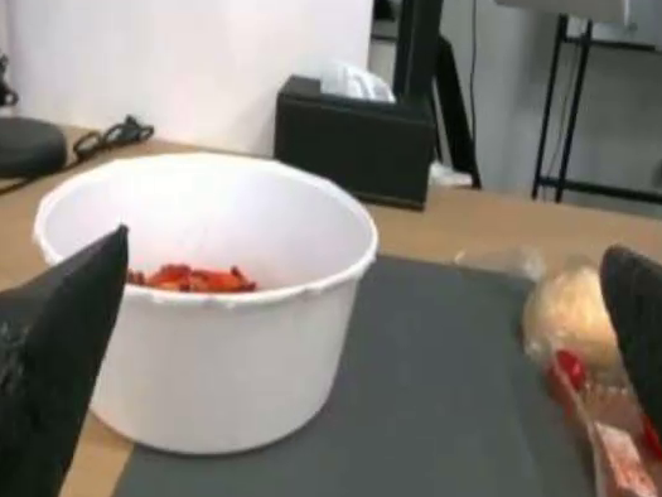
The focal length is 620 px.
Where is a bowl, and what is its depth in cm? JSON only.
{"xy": [208, 374], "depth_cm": 34.5}
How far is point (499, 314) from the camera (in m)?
0.564
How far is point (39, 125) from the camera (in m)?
0.803
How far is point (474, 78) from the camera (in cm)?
304.8
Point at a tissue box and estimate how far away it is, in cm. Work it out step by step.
Pixel: (372, 146)
Edges: (275, 126), (430, 160)
Size in pixels = √((430 − 275)² + (160 − 126)²) = 159 px
True size ≈ 19.4 cm
Distance from the camera = focal length × true size / size in pixels = 620 × 19.4 / 159 = 75.6 cm
